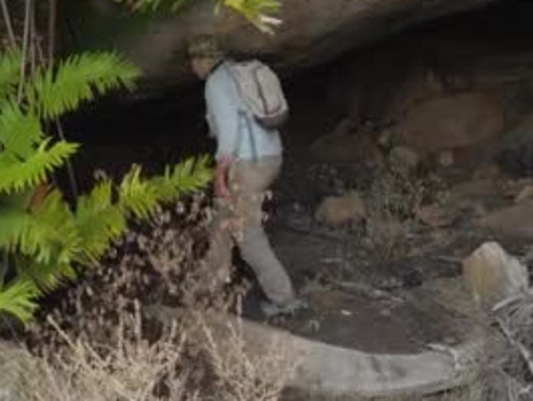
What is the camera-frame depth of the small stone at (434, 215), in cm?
685.2
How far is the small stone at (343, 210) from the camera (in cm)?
699.6
